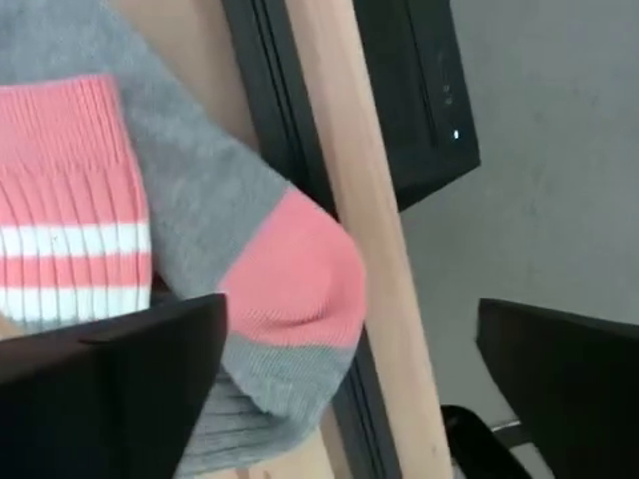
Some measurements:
straight-line distance the spot at (216, 232) to the spot at (598, 280) (centimeters): 125.3
straight-line distance the spot at (297, 459) to the spot at (91, 133) (centimeters): 15.8
straight-line distance the spot at (329, 300) to the spot at (493, 234) (centimeters): 102.7
the spot at (598, 280) vs the spot at (297, 459) closest: spot at (297, 459)
the spot at (329, 300) depth estimate (centimeters): 14.5
farther item, the spot at (493, 234) vs the spot at (326, 51): spot at (493, 234)
the spot at (216, 232) camera range (centimeters): 14.4
estimated depth of the spot at (91, 133) (centimeters): 12.9
